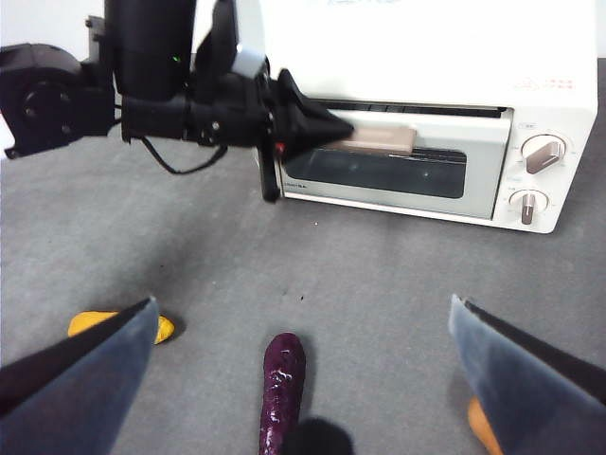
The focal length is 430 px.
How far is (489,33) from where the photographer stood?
17.29 inches

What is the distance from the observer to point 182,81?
0.338 meters

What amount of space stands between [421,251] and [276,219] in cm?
20.8

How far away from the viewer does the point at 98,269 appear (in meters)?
0.618

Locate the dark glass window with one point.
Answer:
(383, 172)

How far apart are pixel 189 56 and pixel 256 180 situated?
339mm

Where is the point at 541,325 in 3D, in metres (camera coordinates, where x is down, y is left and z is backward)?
(0.105, -0.243, -0.452)

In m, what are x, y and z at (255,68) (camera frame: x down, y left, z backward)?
(-0.119, 0.042, -0.324)

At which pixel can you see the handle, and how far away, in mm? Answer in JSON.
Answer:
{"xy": [380, 143], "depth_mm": 402}

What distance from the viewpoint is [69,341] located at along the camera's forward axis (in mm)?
97

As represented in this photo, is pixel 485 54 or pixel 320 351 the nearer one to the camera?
pixel 485 54

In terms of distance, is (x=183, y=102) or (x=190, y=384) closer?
(x=183, y=102)

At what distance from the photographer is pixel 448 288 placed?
49.7 cm

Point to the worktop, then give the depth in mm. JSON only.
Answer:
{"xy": [380, 275], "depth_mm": 525}

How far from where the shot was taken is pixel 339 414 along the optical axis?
1.433 feet

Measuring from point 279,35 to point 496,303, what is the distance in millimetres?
403

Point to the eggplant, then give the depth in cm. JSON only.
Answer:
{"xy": [282, 389], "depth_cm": 42.7}

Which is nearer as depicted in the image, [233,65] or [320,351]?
[233,65]

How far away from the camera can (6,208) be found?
0.744 meters

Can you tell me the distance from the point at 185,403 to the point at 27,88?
0.349 metres

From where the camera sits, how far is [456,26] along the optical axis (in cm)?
45.9
